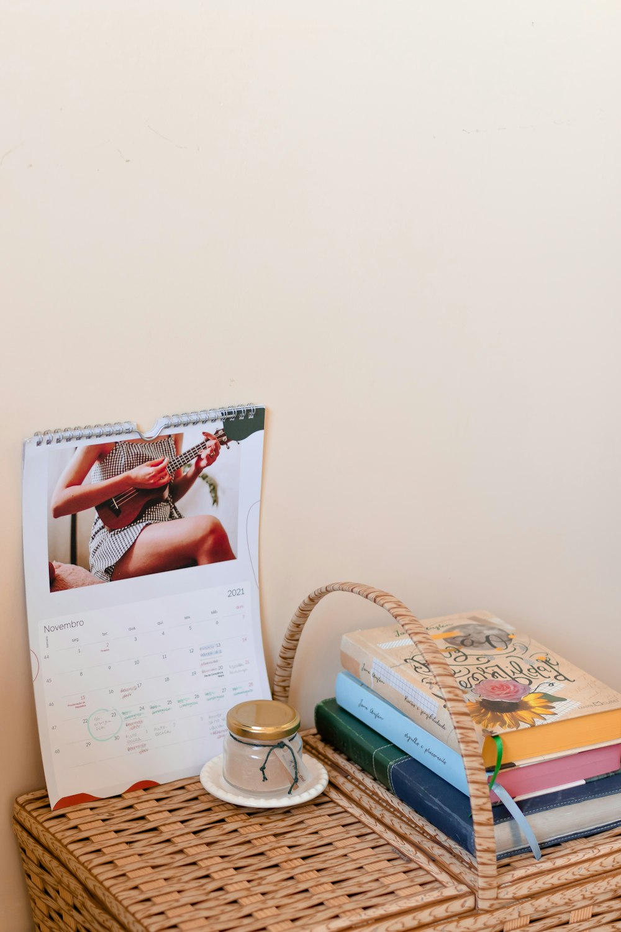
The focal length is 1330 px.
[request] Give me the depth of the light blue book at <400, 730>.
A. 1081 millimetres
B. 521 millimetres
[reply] A. 1081 millimetres
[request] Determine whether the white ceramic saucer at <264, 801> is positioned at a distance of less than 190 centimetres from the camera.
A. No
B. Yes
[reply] B. Yes
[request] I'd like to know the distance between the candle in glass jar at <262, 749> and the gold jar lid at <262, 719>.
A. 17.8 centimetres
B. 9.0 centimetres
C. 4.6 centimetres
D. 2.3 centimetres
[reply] D. 2.3 centimetres
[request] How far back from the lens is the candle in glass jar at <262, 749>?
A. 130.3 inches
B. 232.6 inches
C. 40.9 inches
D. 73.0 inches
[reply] C. 40.9 inches
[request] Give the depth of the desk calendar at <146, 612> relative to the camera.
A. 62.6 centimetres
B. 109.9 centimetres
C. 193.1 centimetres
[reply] B. 109.9 centimetres
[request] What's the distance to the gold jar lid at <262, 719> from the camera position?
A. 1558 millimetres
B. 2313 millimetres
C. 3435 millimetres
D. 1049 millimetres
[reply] D. 1049 millimetres
